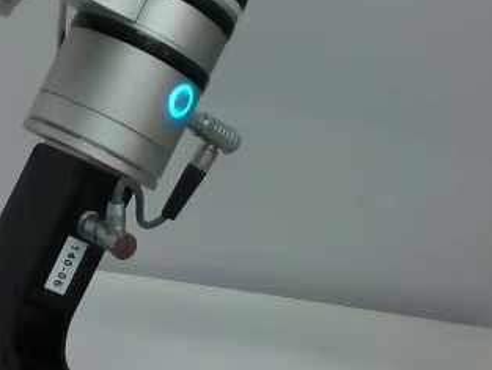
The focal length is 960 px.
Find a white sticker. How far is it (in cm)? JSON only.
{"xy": [62, 260], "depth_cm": 37.5}
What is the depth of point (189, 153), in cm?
79.6
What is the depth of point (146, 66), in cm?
37.0
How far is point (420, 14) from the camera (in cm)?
74.3
